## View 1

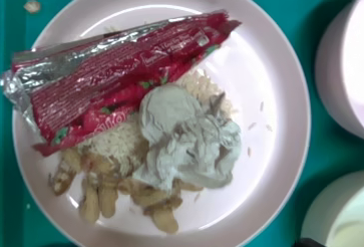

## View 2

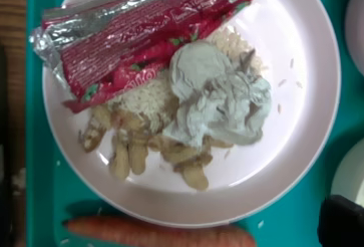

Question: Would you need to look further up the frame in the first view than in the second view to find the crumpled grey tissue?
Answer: no

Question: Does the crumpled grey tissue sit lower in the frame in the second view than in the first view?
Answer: no

